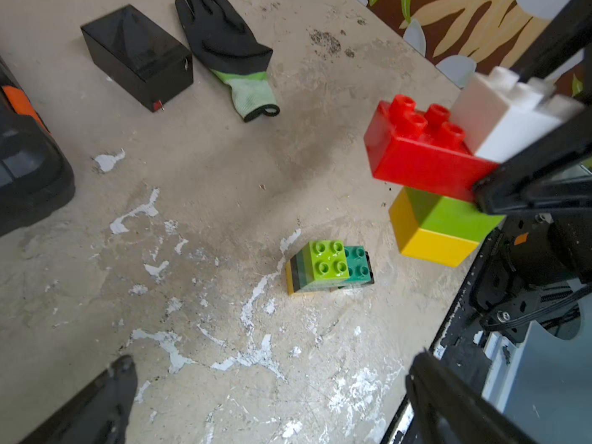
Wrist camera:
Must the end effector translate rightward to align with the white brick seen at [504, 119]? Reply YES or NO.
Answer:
YES
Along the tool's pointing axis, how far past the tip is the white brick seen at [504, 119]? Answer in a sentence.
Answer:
Along the gripper's pointing direction, the white brick seen at [504, 119] lies ahead of the fingertips by 3.8 cm.
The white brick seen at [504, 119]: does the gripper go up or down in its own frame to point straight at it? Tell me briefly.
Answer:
Move up.
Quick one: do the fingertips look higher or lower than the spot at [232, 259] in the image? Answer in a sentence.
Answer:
In the image, the fingertips appear lower than the spot at [232, 259].
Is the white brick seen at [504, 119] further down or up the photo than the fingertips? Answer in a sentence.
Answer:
In the photo, the white brick seen at [504, 119] appears further up.
